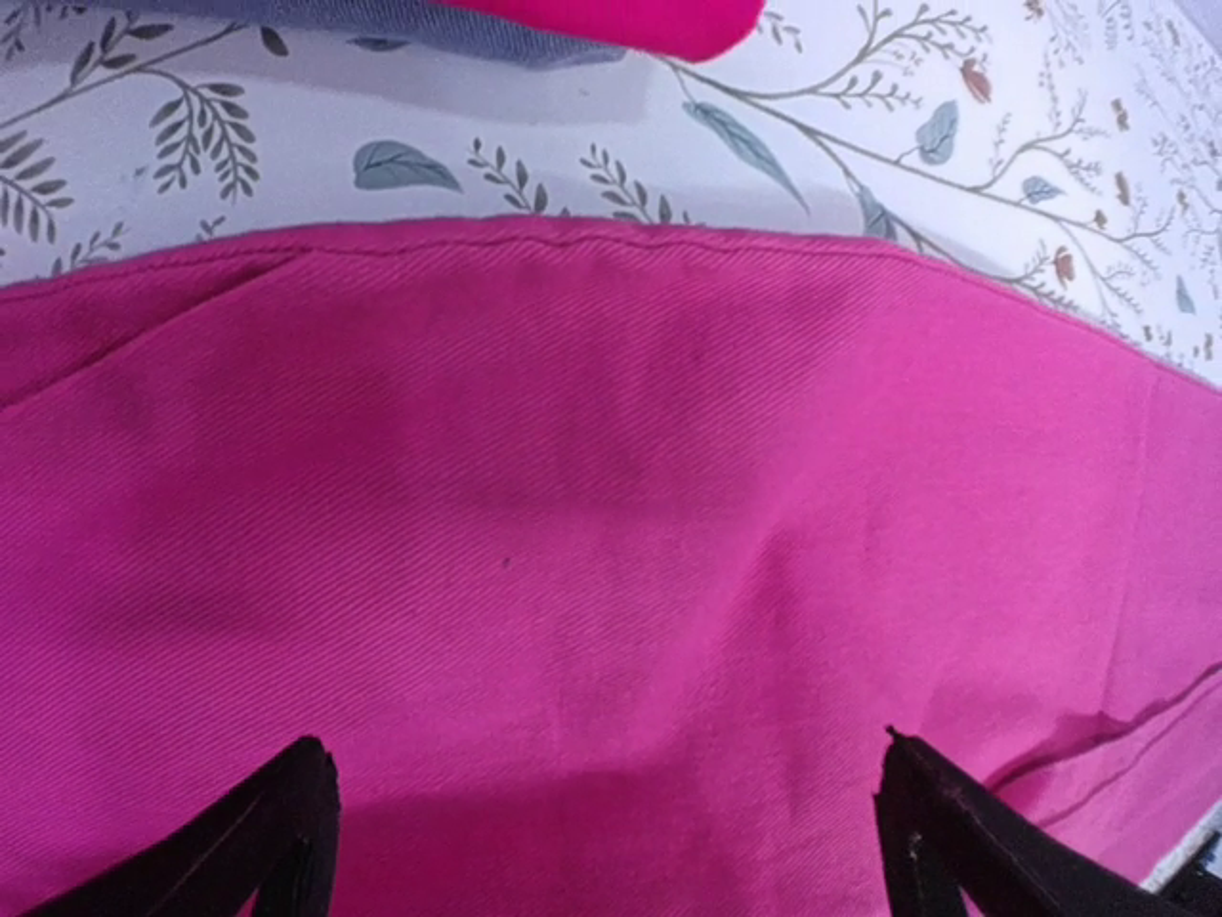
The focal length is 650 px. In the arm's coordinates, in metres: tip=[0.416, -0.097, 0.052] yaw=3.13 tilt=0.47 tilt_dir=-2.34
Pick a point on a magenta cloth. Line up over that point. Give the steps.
Magenta cloth: at (600, 524)
Going straight down, the gripper lands at: (540, 666)
Gap right in the image: about 0.014 m
Gap up in the image: about 0.031 m
Image right, in the arm's axes = (cos(yaw), sin(yaw)) = (cos(3.13), sin(3.13)) = (-1.000, 0.012)
Image up, in the arm's axes = (-sin(yaw), cos(yaw)) = (-0.012, -1.000)
Move = gap right * image right + gap up * image up = 0.014 * (-1.000, 0.012) + 0.031 * (-0.012, -1.000) = (-0.014, -0.031) m
Target = tip + move = (0.416, -0.097) + (-0.014, -0.031) = (0.402, -0.128) m
Length of the move = sqrt((-0.014)^2 + (-0.031)^2) = 0.034 m
Already lined up (within 0.02 m)? 0.034 >= 0.02, so no
